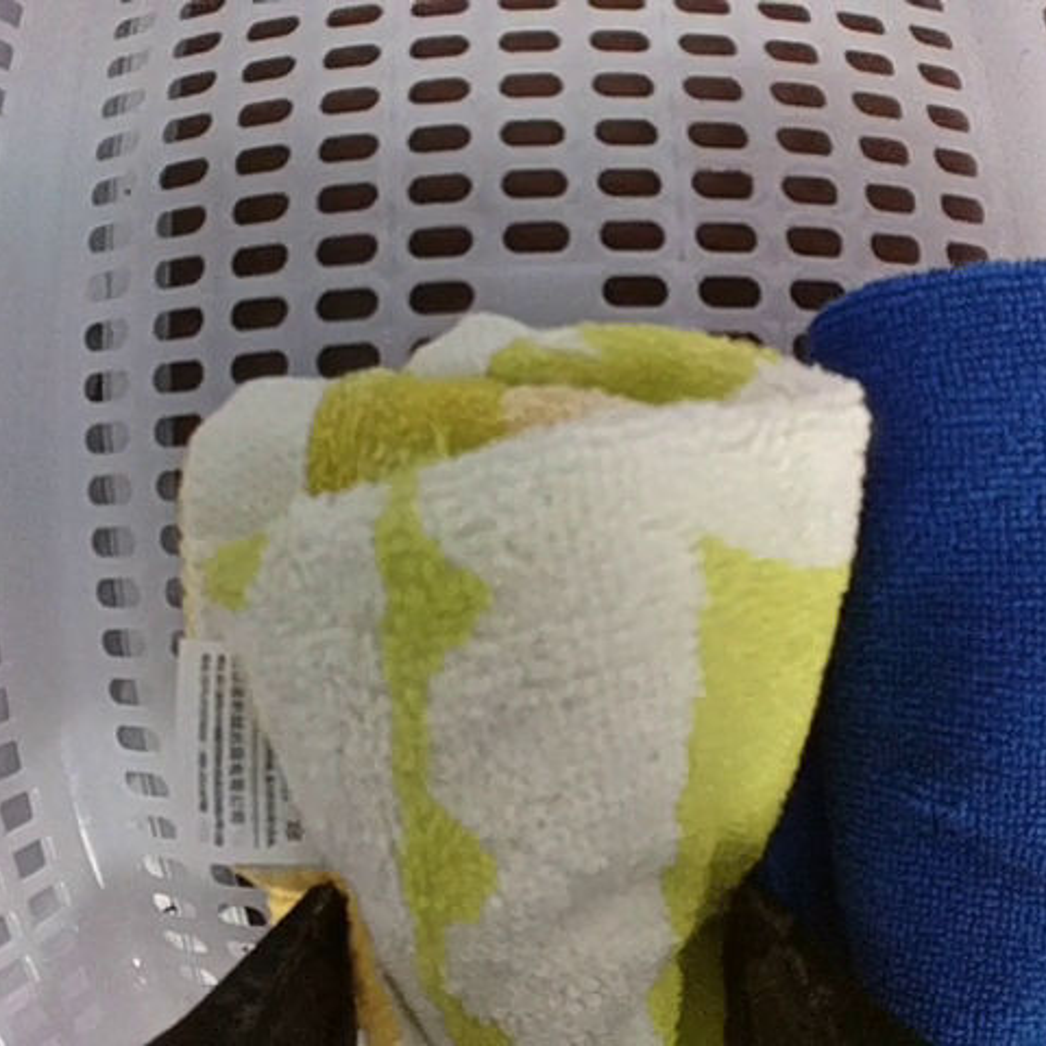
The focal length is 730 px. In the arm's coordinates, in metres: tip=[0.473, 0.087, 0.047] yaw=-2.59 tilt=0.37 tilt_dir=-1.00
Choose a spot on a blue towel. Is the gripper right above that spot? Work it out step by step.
Blue towel: pixel (1005, 772)
Spot straight below the gripper: (540, 925)
Gap right in the image: about 0.051 m
Gap up in the image: about 0.030 m
Image right, in the arm's axes = (cos(yaw), sin(yaw)) = (cos(-2.59), sin(-2.59)) = (-0.852, -0.524)
Image up, in the arm's axes = (-sin(yaw), cos(yaw)) = (0.524, -0.852)
Move = gap right * image right + gap up * image up = 0.051 * (-0.852, -0.524) + 0.030 * (0.524, -0.852) = (-0.028, -0.052) m
Target = tip + move = (0.473, 0.087) + (-0.028, -0.052) = (0.445, 0.035) m
Distance to move = sqrt((-0.028)^2 + (-0.052)^2) = 0.059 m
Lined up (within 0.02 m)? 0.059 >= 0.02, so no
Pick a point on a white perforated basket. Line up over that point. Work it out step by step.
White perforated basket: pixel (101, 212)
Spot straight below the gripper: (540, 925)
Gap right in the image: about -0.084 m
Gap up in the image: about 0.114 m
Image right, in the arm's axes = (cos(yaw), sin(yaw)) = (cos(-2.59), sin(-2.59)) = (-0.852, -0.524)
Image up, in the arm's axes = (-sin(yaw), cos(yaw)) = (0.524, -0.852)
Move = gap right * image right + gap up * image up = -0.084 * (-0.852, -0.524) + 0.114 * (0.524, -0.852) = (0.131, -0.053) m
Target = tip + move = (0.473, 0.087) + (0.131, -0.053) = (0.604, 0.034) m
Distance to move = sqrt(0.131^2 + (-0.053)^2) = 0.141 m
Lined up before the move (within 0.02 m)? 0.141 >= 0.02, so no
